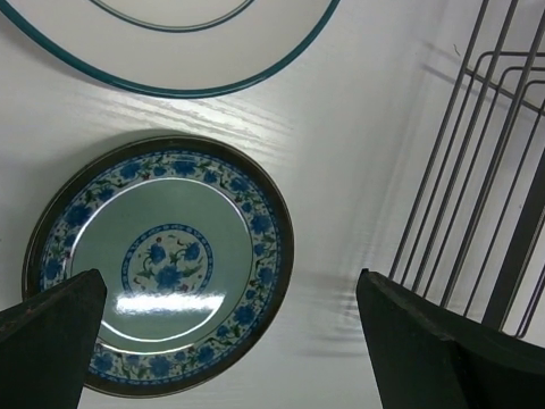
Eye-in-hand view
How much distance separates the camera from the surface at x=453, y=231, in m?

That's 0.370 m.

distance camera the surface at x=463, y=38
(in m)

I'd estimate 0.324 m.

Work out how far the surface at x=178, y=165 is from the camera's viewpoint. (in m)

The surface at x=178, y=165 sits about 0.232 m away.

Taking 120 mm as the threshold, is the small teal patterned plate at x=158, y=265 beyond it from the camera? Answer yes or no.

Yes.

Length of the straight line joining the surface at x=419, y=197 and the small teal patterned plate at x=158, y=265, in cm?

I'd say 20.1 cm.

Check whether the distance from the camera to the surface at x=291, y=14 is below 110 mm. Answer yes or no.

No.

